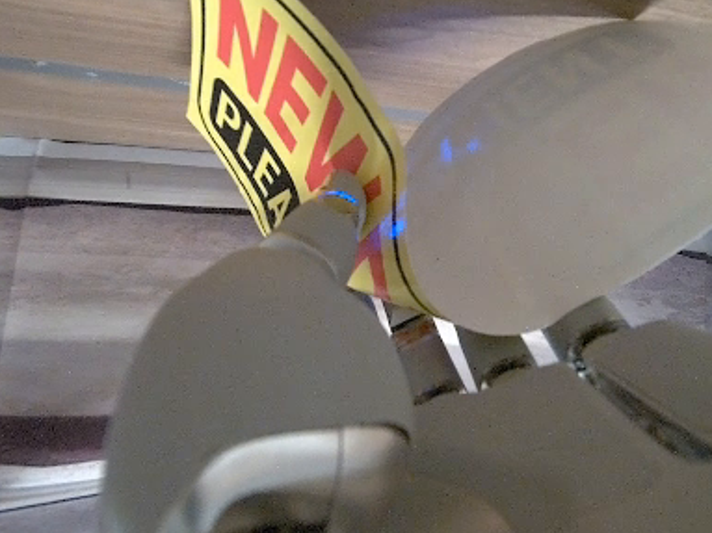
Prompt: pixel [145, 49] or pixel [482, 12] nearer to camera
Response: pixel [482, 12]

Prompt: What's the camera depth reading for pixel [145, 316] in metres? A rough figure will do.
Response: 0.35 meters

Prompt: How distant is pixel [393, 0] from pixel [145, 316] in metres? A rough figure will do.
Response: 0.30 meters

